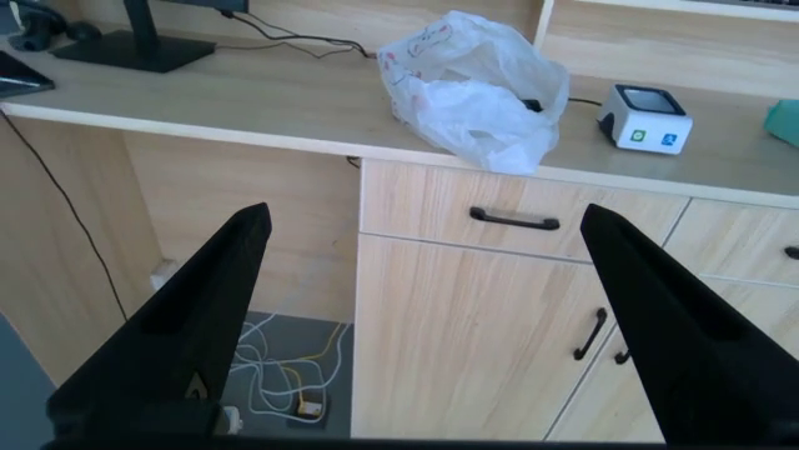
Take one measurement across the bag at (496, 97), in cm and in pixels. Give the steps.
Physical span ≈ 25.0 cm
Endpoints: (387, 45), (557, 126)
Span in pixels = √((557 − 387)² + (126 − 45)²) = 188 px
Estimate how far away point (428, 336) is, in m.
0.747
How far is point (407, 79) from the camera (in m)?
0.487
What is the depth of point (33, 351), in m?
0.956
